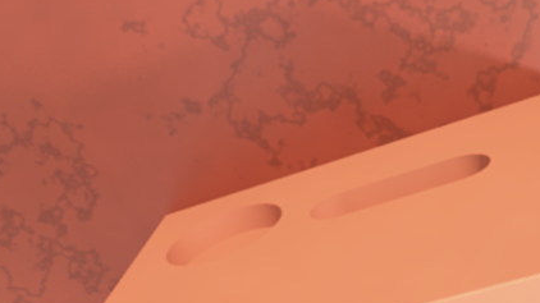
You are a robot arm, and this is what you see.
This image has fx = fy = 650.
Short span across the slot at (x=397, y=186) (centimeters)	2.4 cm
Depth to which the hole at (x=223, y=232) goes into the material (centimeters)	1.1 cm
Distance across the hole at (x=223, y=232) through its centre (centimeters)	5.0 cm
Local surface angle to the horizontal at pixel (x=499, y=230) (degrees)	90°
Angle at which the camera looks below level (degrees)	71°
